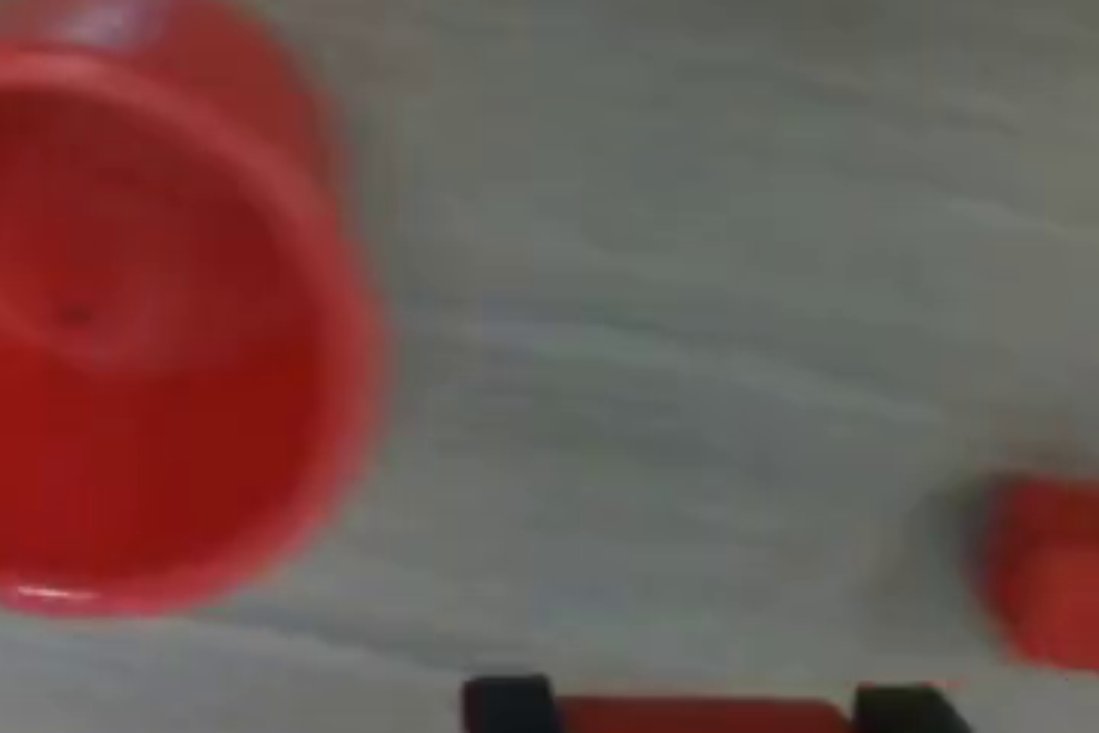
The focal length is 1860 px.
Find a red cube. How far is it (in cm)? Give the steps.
Position in the image: (1079, 569)
Opposite edges: (1063, 668), (1095, 482)
Span in the image = sqrt((1095 - 1063)^2 + (668 - 482)^2) = 189 px
Actual span: about 3.7 cm
Depth = focal length * actual span / span in the image = 1860 * 3.7 / 189 = 36.4 cm
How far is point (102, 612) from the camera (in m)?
0.29
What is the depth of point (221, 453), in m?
0.32
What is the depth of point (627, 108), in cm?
33.6
